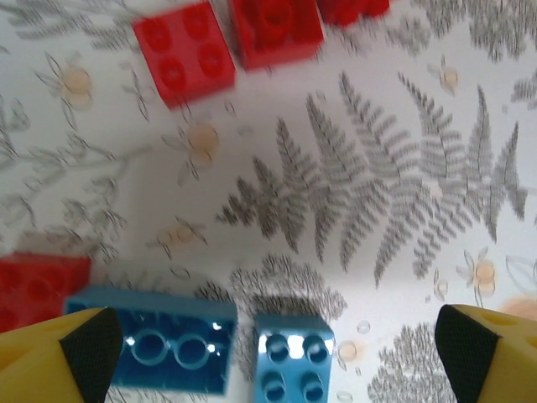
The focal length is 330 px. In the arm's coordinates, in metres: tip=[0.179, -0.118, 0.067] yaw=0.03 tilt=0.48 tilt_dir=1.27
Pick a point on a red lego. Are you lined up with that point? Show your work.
Red lego: pixel (183, 46)
Where the gripper would land: (256, 277)
Gap right in the picture: about -0.028 m
Gap up in the picture: about 0.095 m
Picture right, in the arm's axes = (cos(yaw), sin(yaw)) = (cos(0.03), sin(0.03)) = (1.000, 0.030)
Picture up, in the arm's axes = (-sin(yaw), cos(yaw)) = (-0.030, 1.000)
Move = gap right * picture right + gap up * picture up = -0.028 * (1.000, 0.030) + 0.095 * (-0.030, 1.000) = (-0.031, 0.094) m
Target = tip + move = (0.179, -0.118) + (-0.031, 0.094) = (0.148, -0.024) m
Distance to move = sqrt((-0.031)^2 + 0.094^2) = 0.099 m
Lined up (within 0.02 m)? 0.099 >= 0.02, so no
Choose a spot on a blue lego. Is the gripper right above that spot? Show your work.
Blue lego: pixel (295, 344)
Where the gripper would land: (256, 277)
Gap right in the picture: about 0.014 m
Gap up in the picture: about -0.025 m
Picture right, in the arm's axes = (cos(yaw), sin(yaw)) = (cos(0.03), sin(0.03)) = (1.000, 0.030)
Picture up, in the arm's axes = (-sin(yaw), cos(yaw)) = (-0.030, 1.000)
Move = gap right * picture right + gap up * picture up = 0.014 * (1.000, 0.030) + (-0.025) * (-0.030, 1.000) = (0.015, -0.025) m
Target = tip + move = (0.179, -0.118) + (0.015, -0.025) = (0.194, -0.143) m
Distance to move = sqrt(0.015^2 + (-0.025)^2) = 0.029 m
Lined up (within 0.02 m)? 0.029 >= 0.02, so no
